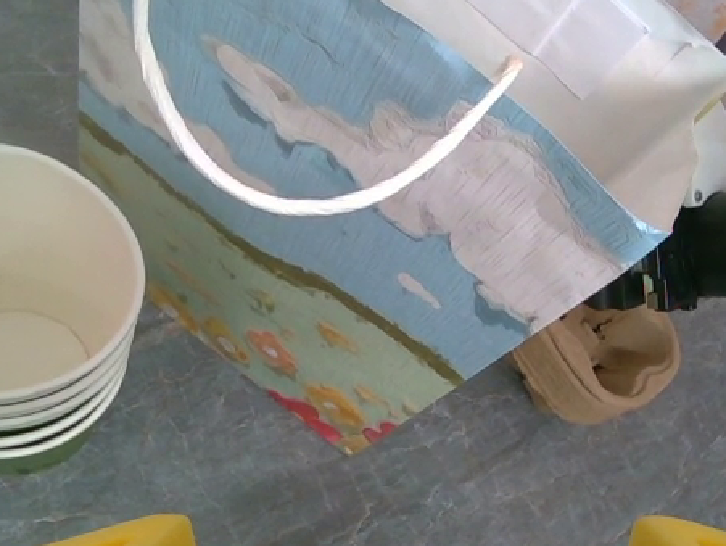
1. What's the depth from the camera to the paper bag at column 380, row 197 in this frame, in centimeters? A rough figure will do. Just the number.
15
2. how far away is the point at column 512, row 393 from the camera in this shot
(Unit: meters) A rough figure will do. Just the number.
0.46
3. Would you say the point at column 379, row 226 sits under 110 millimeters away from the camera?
Nope
